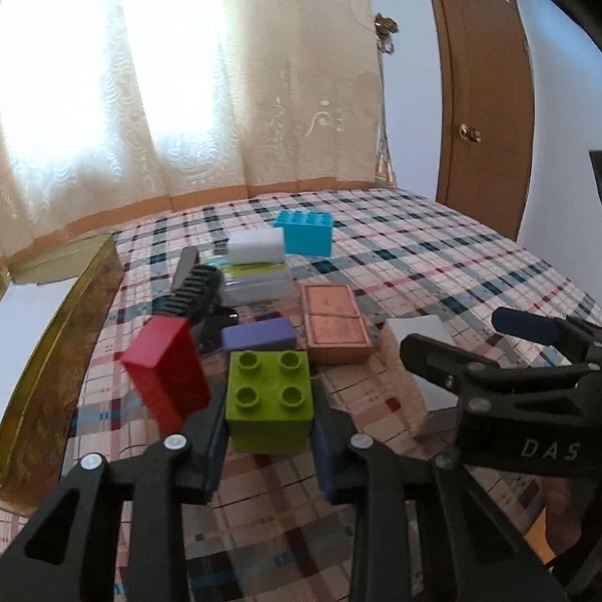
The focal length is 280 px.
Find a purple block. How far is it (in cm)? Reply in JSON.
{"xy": [270, 335], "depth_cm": 15.2}
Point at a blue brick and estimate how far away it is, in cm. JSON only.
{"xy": [308, 230], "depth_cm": 28.8}
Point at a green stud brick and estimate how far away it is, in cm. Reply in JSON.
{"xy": [270, 393], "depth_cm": 9.8}
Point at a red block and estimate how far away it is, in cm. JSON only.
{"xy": [161, 360], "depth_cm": 10.8}
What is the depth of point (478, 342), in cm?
18.5
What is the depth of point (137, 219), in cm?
45.7
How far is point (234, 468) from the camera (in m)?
0.128
